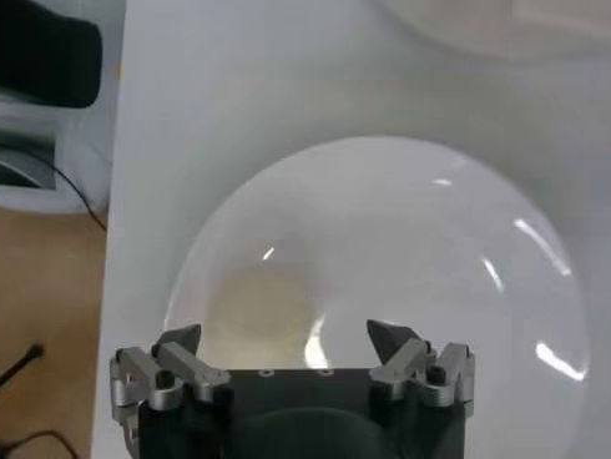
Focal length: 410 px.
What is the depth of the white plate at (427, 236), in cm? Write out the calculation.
Actual size ≈ 28.3 cm
Edges: (215, 214), (587, 351)
Apparent size = √((587 - 215)² + (351 - 214)²) = 396 px
Depth = focal length × actual size / apparent size = 410 × 28.3 / 396 = 29.3 cm
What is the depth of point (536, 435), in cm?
30.3
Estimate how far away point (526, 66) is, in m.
0.31
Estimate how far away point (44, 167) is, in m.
0.82
